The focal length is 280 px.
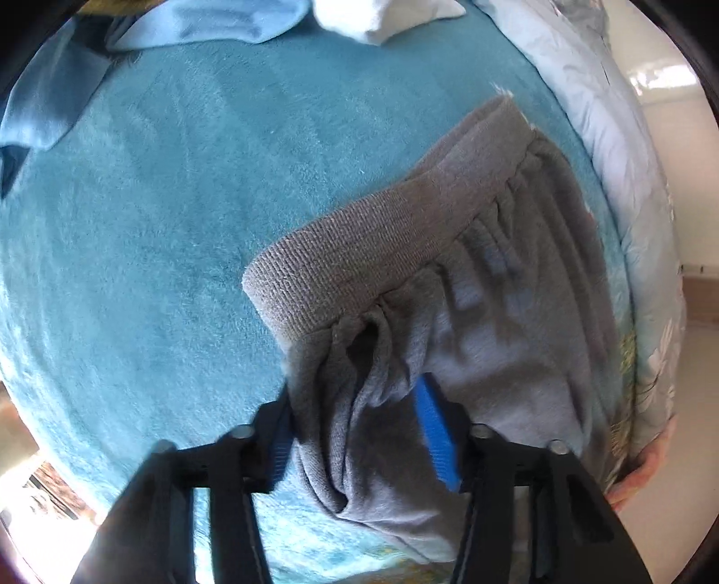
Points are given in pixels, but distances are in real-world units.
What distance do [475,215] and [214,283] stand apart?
0.543 feet

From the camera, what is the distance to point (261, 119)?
4.23 inches

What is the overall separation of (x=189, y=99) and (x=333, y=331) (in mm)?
139

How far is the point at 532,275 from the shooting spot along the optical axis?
0.579 feet

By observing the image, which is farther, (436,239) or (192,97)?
(436,239)

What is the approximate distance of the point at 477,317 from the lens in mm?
158

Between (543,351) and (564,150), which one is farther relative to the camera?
(564,150)

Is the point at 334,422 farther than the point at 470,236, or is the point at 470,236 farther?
the point at 470,236

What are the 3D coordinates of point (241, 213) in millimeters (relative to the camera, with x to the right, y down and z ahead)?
(-52, -42, 110)

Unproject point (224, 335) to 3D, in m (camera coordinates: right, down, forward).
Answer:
(-0.061, 0.013, 0.114)

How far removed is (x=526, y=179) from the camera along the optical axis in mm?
178

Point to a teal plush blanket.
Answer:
(148, 251)

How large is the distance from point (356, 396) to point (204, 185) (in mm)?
118

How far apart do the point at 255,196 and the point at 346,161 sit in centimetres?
5.2

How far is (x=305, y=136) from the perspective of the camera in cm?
12.0

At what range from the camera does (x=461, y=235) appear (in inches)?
6.57

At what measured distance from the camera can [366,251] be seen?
0.434 ft

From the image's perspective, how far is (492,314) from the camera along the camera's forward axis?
163mm
